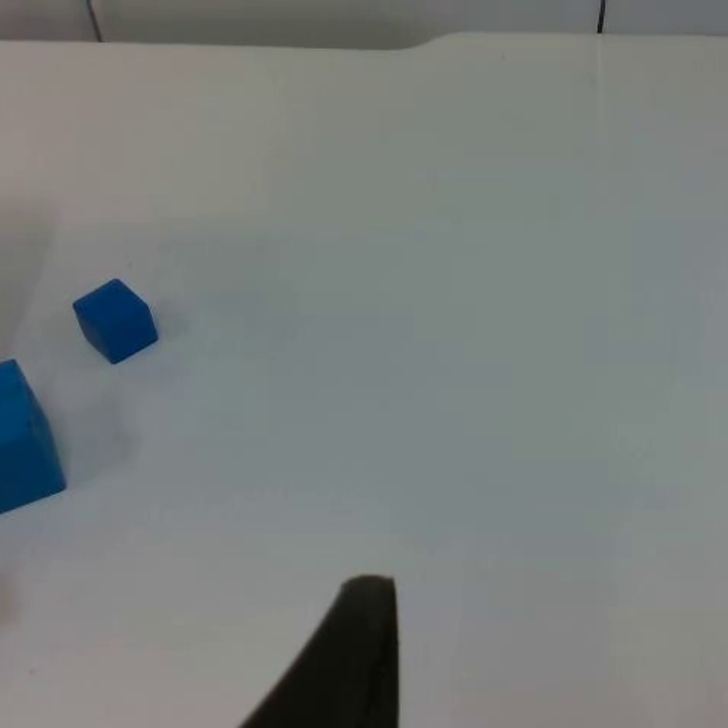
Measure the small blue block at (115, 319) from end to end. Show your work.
Real span: about 3.9 cm
Endpoints: (98, 289), (134, 352)
Apparent span = sqrt((134 - 98)^2 + (352 - 289)^2) = 73 px
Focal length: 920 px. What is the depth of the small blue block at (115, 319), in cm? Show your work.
Depth = focal length * real span / apparent span = 920 * 3.9 / 73 = 49.2 cm
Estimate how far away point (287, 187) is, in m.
0.612
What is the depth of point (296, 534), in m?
0.444
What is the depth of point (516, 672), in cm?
40.1
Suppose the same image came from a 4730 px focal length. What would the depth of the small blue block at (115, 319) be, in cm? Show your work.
Depth = focal length * real span / apparent span = 4730 * 3.9 / 73 = 252.7 cm
